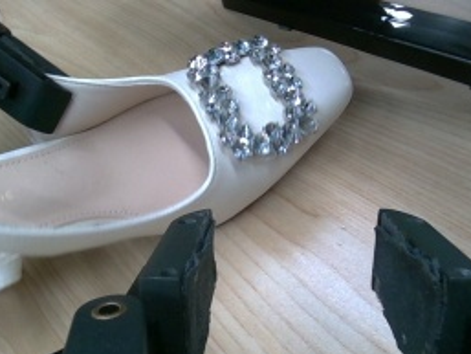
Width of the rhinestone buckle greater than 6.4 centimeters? No.
